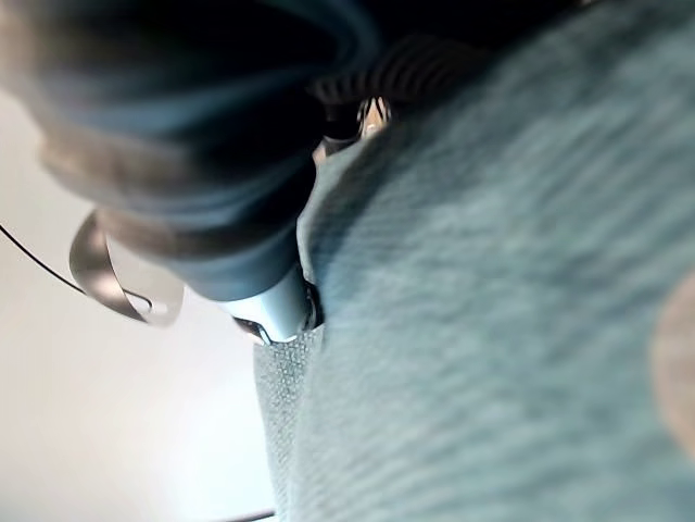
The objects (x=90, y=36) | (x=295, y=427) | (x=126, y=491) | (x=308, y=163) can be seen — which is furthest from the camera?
(x=126, y=491)

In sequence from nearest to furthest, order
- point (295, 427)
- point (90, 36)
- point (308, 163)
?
point (90, 36) → point (308, 163) → point (295, 427)

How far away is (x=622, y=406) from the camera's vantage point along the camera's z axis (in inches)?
1.54

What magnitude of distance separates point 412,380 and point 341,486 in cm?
2.9

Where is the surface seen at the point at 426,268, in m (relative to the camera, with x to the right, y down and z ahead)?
(0.017, -0.002, 0.063)

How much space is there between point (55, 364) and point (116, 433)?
0.26 m

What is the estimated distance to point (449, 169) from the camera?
61 millimetres

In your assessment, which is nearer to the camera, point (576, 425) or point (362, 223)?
point (576, 425)

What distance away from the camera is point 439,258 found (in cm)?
6.1

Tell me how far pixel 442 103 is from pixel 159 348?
1057mm

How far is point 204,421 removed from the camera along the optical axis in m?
1.04

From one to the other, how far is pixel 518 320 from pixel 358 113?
0.10 m

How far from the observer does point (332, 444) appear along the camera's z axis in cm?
7.8

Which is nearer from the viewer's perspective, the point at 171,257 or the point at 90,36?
the point at 90,36

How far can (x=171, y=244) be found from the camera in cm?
6.6

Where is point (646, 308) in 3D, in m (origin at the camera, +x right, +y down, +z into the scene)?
(0.034, 0.003, 0.038)

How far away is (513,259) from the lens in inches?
1.97

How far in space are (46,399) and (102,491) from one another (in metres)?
0.33

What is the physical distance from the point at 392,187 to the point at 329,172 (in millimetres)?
24

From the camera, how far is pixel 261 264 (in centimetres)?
7.2

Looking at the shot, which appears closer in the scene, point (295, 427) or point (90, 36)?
point (90, 36)

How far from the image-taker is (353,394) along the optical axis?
3.05 inches

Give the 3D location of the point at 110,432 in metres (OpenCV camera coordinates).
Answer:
(-0.640, 0.447, 0.994)
